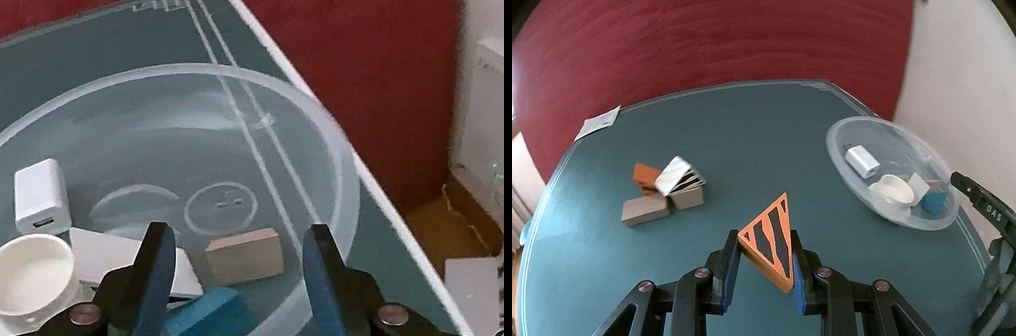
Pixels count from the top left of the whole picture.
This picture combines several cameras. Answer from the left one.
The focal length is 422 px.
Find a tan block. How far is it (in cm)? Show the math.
Location: (245, 256)
Opposite edges: (205, 266), (281, 249)
Apparent size = sqrt((281 - 205)^2 + (266 - 249)^2) = 78 px
Actual size: about 3.3 cm
Depth = focal length * actual size / apparent size = 422 * 3.3 / 78 = 17.9 cm
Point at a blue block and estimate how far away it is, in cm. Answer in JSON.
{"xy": [211, 321], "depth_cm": 14.1}
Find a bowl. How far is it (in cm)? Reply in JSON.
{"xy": [303, 99], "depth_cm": 22.3}
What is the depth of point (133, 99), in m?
0.28
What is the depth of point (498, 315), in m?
0.69
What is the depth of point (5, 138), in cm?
24.5
